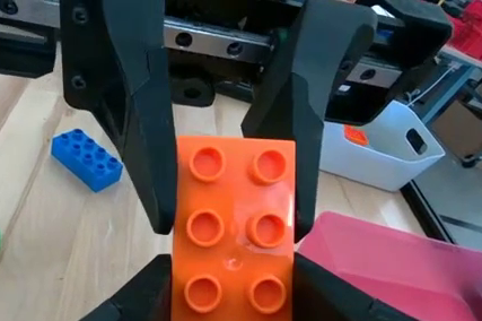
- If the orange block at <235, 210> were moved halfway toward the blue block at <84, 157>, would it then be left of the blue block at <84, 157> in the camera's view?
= no
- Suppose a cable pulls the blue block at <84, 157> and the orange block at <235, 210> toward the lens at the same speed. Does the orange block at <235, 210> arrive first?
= yes
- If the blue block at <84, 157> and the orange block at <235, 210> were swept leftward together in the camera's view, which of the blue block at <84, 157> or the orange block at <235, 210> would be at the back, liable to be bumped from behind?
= the orange block
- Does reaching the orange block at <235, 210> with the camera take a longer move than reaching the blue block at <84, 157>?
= no
